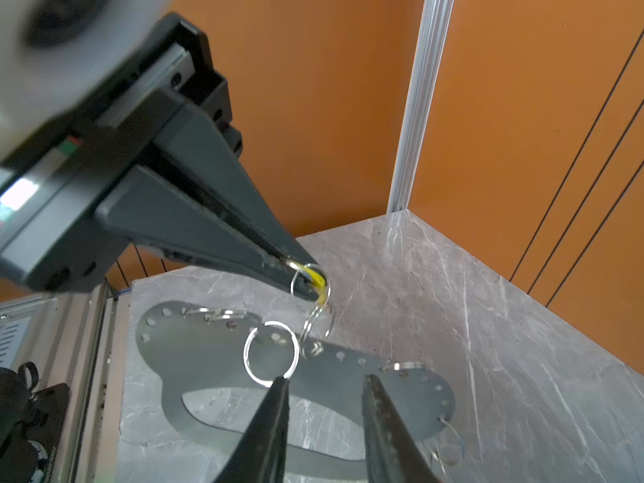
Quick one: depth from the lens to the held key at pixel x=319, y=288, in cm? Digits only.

11.4

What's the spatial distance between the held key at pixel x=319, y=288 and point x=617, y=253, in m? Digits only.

0.546

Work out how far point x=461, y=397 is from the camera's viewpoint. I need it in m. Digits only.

0.384

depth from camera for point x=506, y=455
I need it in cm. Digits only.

33.3

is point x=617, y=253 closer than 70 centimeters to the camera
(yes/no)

Yes.

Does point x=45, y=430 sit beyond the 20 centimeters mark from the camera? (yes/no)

Yes.

